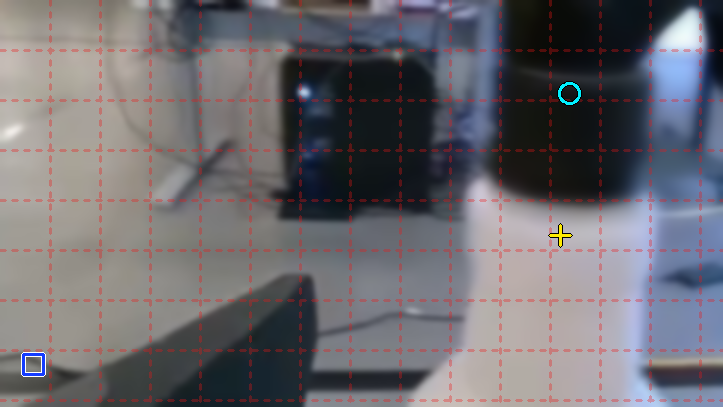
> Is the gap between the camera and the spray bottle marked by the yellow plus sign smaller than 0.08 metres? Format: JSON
{"value": false}
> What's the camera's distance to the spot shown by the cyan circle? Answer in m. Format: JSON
{"value_m": 0.15}
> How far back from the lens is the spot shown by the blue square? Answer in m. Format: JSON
{"value_m": 1.72}
